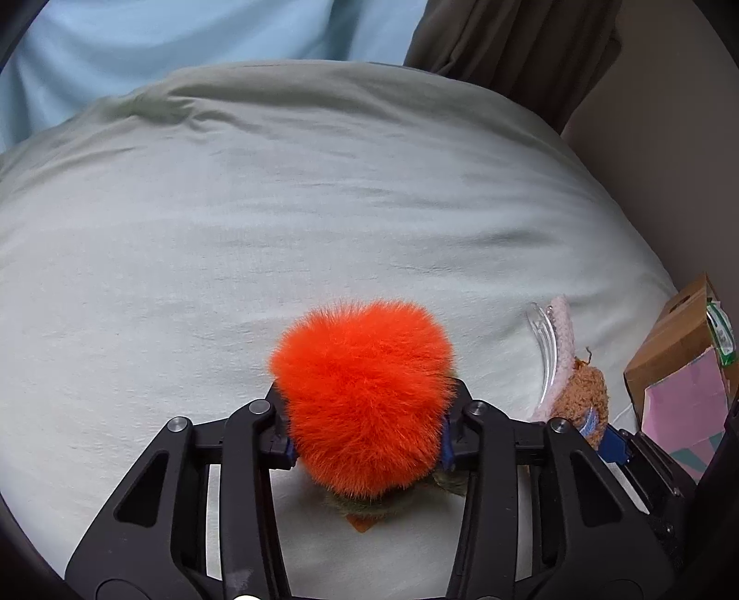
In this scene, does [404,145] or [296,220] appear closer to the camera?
[296,220]

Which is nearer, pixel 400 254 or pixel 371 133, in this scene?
pixel 400 254

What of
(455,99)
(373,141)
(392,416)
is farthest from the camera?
(455,99)

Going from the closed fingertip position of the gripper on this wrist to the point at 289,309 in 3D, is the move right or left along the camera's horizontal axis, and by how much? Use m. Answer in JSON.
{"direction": "left", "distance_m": 0.031}

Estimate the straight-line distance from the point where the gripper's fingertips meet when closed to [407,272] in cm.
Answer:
4.6

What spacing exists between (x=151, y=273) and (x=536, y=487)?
17.0 centimetres

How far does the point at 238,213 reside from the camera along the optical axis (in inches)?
5.23

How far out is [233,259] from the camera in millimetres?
119

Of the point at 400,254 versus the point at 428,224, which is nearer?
the point at 400,254

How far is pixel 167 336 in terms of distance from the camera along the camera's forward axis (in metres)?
0.092

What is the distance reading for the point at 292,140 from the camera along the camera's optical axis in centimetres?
18.5

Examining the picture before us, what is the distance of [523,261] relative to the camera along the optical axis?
173mm

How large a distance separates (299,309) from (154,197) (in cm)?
11.6

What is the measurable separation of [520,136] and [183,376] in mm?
497

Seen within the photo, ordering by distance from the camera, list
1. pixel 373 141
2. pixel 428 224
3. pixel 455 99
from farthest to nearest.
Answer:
pixel 455 99, pixel 373 141, pixel 428 224

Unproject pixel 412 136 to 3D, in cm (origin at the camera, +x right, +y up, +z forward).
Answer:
(4.2, 14.1, 24.0)

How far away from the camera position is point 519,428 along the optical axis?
69mm

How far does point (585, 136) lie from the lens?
0.517 metres

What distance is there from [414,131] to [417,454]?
27.0 cm

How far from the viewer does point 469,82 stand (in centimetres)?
39.9

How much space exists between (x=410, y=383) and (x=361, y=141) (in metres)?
0.199

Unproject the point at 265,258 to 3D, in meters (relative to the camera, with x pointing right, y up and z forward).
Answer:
(-0.046, 0.013, 0.123)

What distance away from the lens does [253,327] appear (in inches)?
4.12

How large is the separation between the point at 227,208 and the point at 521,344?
16.8cm

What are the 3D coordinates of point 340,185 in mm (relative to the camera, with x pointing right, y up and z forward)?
(-17, 62, 165)

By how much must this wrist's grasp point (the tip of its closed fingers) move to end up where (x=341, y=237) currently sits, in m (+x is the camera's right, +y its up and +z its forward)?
(-0.013, 0.059, 0.009)

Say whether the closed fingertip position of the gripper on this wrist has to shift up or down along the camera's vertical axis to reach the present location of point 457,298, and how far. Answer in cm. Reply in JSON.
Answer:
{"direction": "up", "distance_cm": 2.9}
